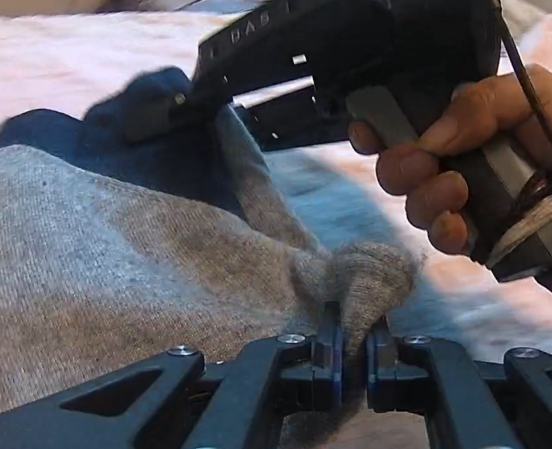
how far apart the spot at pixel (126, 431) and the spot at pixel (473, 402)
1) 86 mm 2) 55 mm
2

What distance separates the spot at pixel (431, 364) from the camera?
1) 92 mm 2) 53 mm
1

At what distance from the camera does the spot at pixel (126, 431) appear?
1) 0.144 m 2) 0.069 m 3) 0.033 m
2

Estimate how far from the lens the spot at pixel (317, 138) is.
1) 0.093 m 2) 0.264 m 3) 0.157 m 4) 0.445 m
2

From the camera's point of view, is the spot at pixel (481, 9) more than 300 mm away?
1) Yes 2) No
2

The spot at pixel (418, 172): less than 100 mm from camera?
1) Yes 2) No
2

